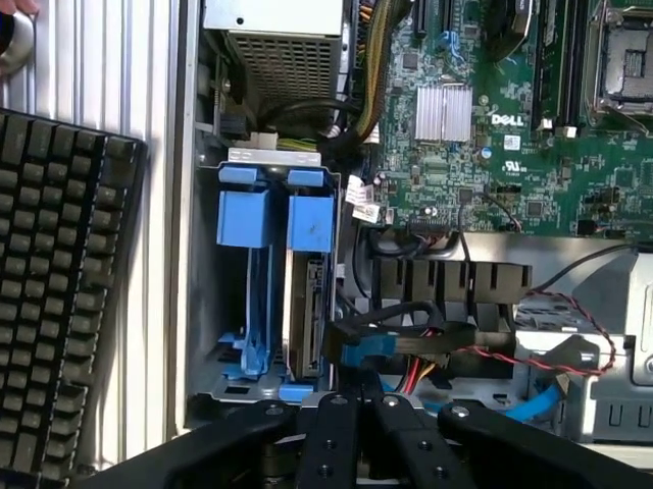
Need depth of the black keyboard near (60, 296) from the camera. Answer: 325 millimetres
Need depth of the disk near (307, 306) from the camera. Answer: 203 millimetres
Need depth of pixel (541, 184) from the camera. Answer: 332 millimetres
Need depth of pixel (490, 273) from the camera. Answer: 260 millimetres
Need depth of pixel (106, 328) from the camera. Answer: 344 millimetres
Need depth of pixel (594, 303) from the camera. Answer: 284 millimetres
